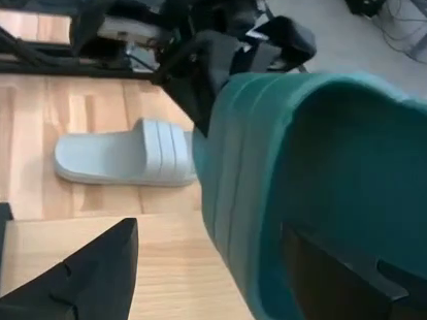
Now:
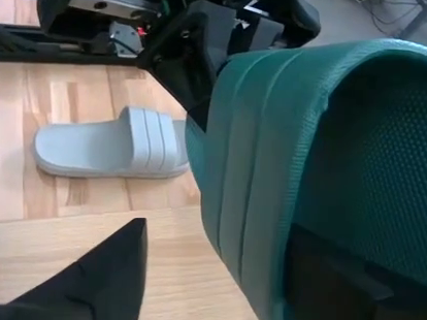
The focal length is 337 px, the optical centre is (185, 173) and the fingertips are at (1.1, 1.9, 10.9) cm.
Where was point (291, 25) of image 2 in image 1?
[288, 47]
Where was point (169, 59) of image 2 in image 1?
[179, 77]
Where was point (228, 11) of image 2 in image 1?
[230, 39]
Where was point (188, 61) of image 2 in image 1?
[195, 79]
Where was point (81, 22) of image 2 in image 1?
[107, 49]
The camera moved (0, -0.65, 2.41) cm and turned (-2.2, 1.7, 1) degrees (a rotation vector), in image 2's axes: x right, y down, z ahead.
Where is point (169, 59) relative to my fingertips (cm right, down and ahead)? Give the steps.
Match in image 1: (179, 77)
Lens distortion: small
With the camera's turn undone = (179, 77) rotated by (2.2, -1.7, -1) degrees = (167, 63)
Shift in y = 63 - 59 = 4 px, too small to triangulate
Depth by eye ~ 19.4 cm
Right of the camera = (x - centre x) * depth / focal length = (169 - 185) * 19.4 / 337 = -0.9 cm
Down from the camera = (y - centre y) * depth / focal length = (59 - 173) * 19.4 / 337 = -6.6 cm
From the fingertips = (right, down, depth) - fingertips = (-0.9, -6.6, 19.4) - (1.1, 1.9, 10.9) = (-2.0, -8.5, 8.5) cm
Is that point where the fingertips would close? no
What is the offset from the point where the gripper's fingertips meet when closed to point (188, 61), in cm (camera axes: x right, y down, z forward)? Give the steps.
Match in image 1: (195, 79)
Lens distortion: small
With the camera's turn undone = (195, 79) rotated by (2.2, -1.7, -1) degrees = (183, 65)
Shift in x = 183 - 188 = -5 px, too small to triangulate
Depth by eye ~ 18.6 cm
Right of the camera = (x - centre x) * depth / focal length = (188 - 185) * 18.6 / 337 = 0.2 cm
Down from the camera = (y - centre y) * depth / focal length = (61 - 173) * 18.6 / 337 = -6.2 cm
From the fingertips = (right, down, depth) - fingertips = (0.2, -6.2, 18.6) - (1.1, 1.9, 10.9) = (-0.9, -8.1, 7.7) cm
Is that point where the fingertips would close? no
